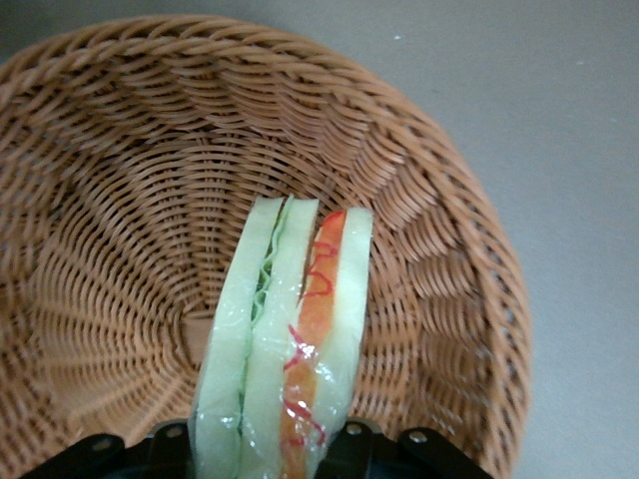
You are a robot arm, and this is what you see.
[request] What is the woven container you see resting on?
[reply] A plain grey surface
[request] The sandwich at <290, 339> is how far from the camera?
[reply] Around 112 millimeters.
[request] Could you tell me how far apart pixel <410, 125> and pixel <173, 240> really are?
[reply] Around 141 millimeters.
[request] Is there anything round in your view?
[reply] Yes, there is.
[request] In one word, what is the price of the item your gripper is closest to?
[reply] Unknown
[request] What is the Euclidean distance between the sandwich at <290, 339> and pixel <278, 166>?
[reply] Around 112 millimeters.
